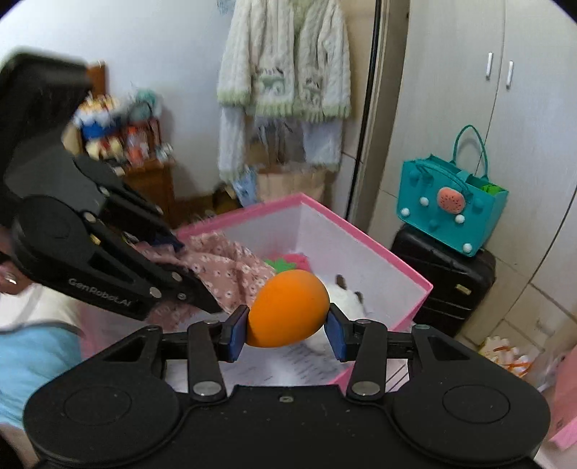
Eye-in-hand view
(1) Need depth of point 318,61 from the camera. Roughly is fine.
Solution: It's roughly 90 centimetres from the lens.
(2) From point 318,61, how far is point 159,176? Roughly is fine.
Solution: Best guess: 87 centimetres.
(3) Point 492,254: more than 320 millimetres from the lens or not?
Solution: yes
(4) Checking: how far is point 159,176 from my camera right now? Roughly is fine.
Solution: Looks like 112 centimetres.
